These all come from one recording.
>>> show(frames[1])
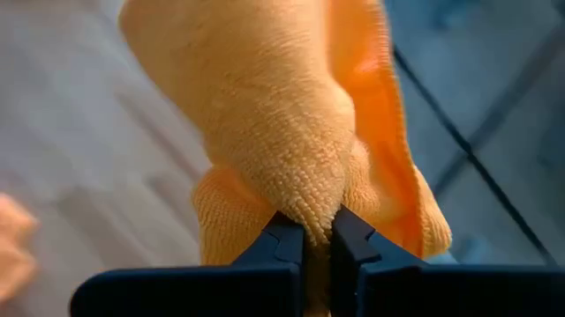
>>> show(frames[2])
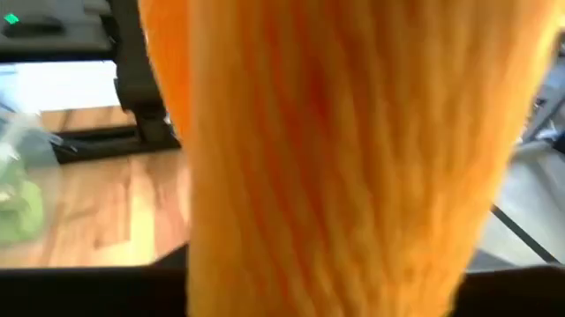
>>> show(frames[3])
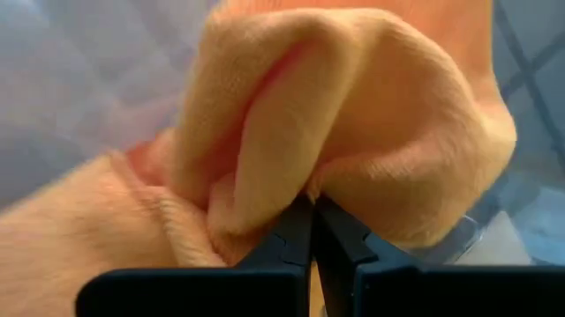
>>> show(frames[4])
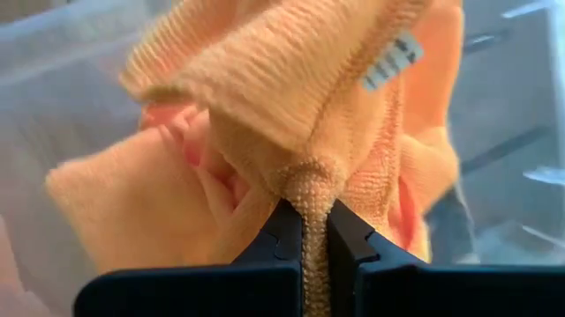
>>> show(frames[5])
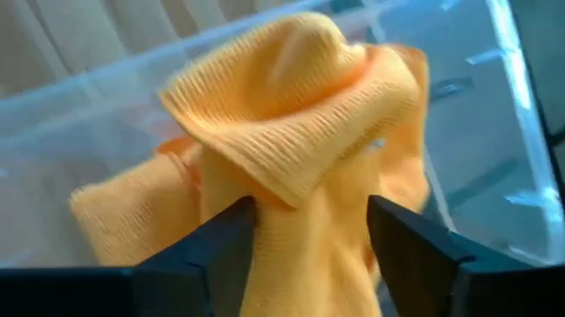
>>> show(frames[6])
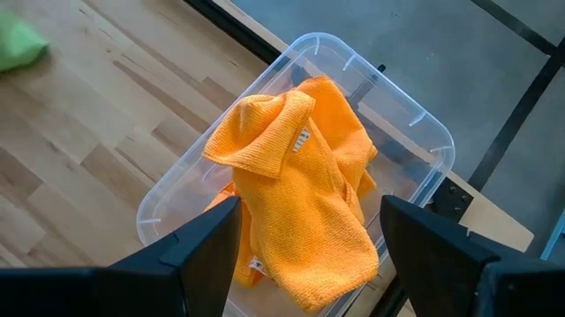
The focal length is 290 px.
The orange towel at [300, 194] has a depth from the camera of 0.26 metres.
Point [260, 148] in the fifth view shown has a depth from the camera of 0.10 metres.
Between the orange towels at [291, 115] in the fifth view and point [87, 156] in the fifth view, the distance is 0.21 metres.
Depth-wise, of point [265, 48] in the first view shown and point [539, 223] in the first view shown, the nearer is point [265, 48] in the first view shown.
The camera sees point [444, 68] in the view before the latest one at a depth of 0.31 metres.
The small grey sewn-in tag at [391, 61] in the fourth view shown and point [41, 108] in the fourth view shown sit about 0.24 metres from each other.
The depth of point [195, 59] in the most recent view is 0.42 metres.
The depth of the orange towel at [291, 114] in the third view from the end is 0.10 metres.
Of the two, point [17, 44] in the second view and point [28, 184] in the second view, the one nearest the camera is point [28, 184] in the second view.
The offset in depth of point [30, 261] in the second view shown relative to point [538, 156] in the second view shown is -1.85 metres.
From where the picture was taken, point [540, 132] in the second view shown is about 2.24 metres away.
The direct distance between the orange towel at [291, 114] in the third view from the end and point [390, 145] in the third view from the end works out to 0.05 metres.
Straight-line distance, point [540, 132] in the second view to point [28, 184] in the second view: 2.99 metres.
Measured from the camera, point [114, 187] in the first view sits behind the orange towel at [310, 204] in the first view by 0.27 metres.
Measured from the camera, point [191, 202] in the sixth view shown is 0.38 metres away.
